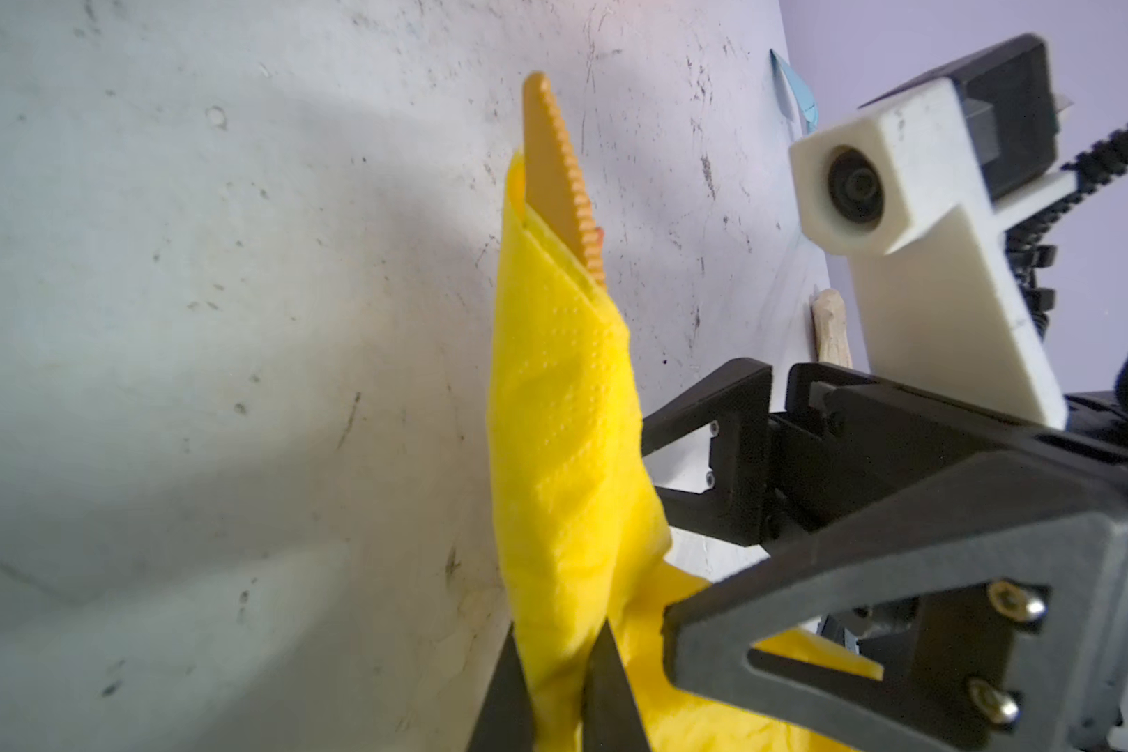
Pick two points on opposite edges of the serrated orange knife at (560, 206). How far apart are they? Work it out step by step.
Physical size ~ 2.8 cm
Endpoints: (522, 97), (582, 267)
Size in pixels = sqrt((582 - 522)**2 + (267 - 97)**2) = 180 px
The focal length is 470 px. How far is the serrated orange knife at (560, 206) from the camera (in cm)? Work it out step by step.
Depth = focal length * physical size / size in pixels = 470 * 2.8 / 180 = 7.3 cm
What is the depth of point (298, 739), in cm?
9.8
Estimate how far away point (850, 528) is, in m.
0.10
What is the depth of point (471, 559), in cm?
13.5
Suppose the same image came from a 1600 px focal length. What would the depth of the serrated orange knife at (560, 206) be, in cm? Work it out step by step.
Depth = focal length * physical size / size in pixels = 1600 * 2.8 / 180 = 24.9 cm
